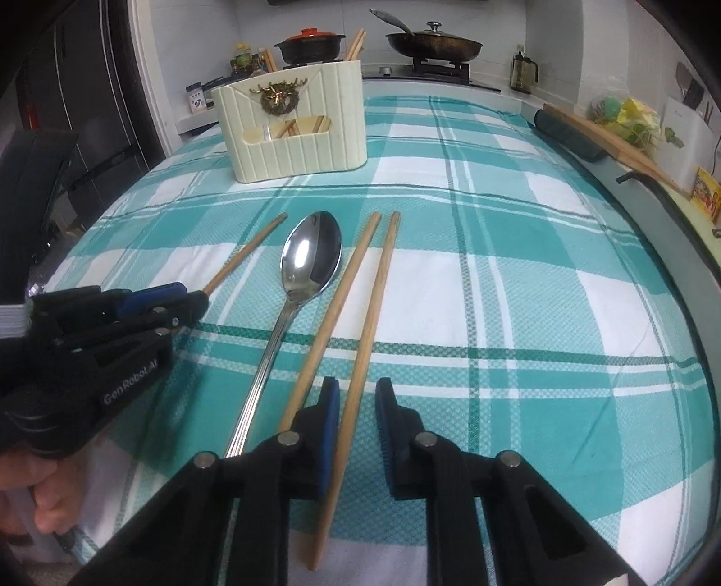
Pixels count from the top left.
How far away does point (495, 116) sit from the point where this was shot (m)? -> 0.460 meters.
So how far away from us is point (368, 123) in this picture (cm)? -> 39.3 centimeters.
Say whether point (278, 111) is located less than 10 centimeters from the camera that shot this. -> No.
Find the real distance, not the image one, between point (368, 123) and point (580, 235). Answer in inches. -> 14.7 inches.
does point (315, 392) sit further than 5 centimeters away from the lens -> Yes.
